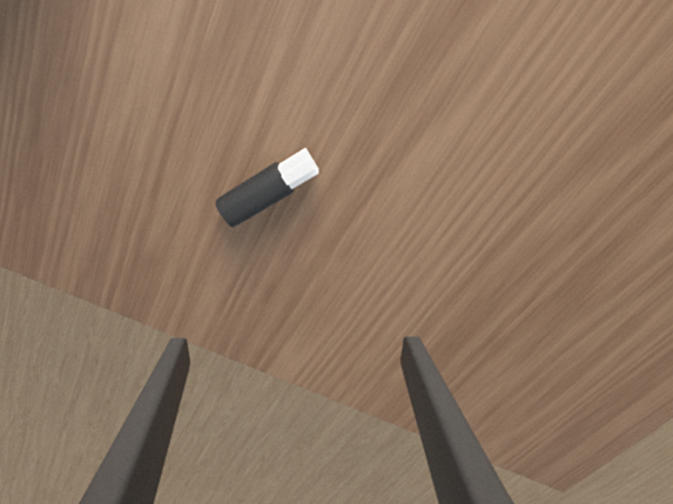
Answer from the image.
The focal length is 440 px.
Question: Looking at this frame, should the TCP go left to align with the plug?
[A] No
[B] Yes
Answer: B

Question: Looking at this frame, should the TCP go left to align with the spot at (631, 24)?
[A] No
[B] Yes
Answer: A

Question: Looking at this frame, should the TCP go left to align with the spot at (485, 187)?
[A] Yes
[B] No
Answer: B

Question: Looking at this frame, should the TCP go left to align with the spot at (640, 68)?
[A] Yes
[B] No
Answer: B

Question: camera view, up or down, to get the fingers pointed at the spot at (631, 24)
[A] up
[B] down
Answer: A

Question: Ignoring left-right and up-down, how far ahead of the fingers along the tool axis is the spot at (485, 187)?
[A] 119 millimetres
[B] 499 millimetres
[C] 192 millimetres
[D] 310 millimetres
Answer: A

